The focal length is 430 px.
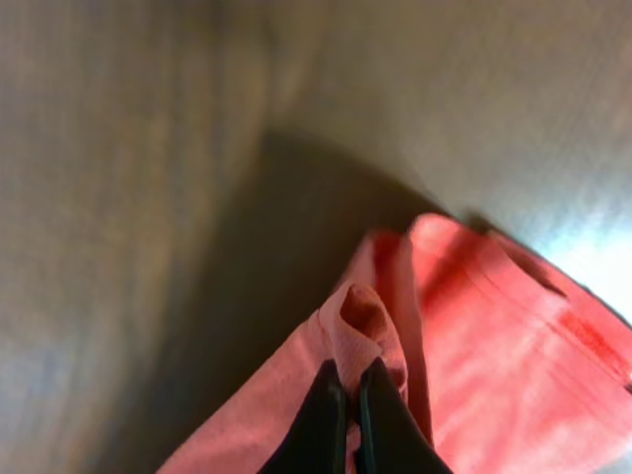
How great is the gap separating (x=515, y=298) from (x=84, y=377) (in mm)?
245

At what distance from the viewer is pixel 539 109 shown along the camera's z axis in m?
0.160

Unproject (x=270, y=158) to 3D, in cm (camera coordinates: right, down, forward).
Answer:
(-2.0, -3.5, 19.3)

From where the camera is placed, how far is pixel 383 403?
0.235ft

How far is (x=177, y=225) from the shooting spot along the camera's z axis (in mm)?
215

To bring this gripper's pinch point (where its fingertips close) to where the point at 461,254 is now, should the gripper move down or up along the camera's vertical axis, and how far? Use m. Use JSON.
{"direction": "up", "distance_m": 0.027}

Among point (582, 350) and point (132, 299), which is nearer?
point (582, 350)

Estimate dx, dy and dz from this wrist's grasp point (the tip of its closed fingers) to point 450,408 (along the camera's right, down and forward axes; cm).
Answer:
(5.9, 5.0, 11.1)

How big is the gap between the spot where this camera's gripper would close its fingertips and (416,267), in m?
0.105

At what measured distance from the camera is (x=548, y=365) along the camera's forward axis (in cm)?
18.8

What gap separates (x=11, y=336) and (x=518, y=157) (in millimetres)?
293

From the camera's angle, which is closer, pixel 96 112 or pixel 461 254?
pixel 461 254

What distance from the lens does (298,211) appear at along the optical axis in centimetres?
19.8

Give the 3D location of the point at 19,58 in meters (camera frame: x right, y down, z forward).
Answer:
(-0.135, -0.081, 0.204)

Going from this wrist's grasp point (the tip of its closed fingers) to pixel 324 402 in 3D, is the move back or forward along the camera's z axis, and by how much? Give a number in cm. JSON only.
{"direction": "back", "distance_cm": 2.0}

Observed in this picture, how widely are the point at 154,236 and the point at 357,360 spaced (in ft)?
0.526

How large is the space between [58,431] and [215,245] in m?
0.180

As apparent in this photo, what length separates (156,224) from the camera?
0.713ft

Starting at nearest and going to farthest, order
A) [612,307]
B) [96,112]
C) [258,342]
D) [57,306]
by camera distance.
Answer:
[612,307] → [96,112] → [258,342] → [57,306]

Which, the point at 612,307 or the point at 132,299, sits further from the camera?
the point at 132,299

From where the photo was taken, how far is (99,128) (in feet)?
0.678

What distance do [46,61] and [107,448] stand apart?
227 millimetres

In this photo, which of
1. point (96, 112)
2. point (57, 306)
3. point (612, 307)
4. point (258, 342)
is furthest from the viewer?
point (57, 306)

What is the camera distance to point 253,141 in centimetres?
19.2

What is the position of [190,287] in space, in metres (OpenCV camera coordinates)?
(-0.064, 0.026, 0.225)

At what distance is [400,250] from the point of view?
18.9cm

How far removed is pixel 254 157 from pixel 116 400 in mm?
176
